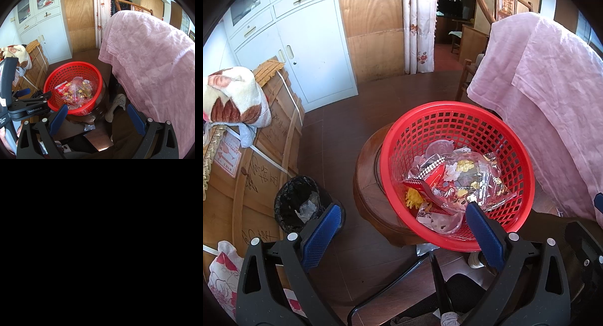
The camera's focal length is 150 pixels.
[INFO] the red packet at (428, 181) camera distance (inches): 7.4
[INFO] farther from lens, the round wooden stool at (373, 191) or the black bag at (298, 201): black bag
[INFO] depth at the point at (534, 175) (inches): 6.1
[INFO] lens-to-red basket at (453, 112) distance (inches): 9.1
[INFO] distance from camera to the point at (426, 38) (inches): 45.3
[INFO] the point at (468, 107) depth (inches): 8.6
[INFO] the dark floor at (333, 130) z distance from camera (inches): 37.5
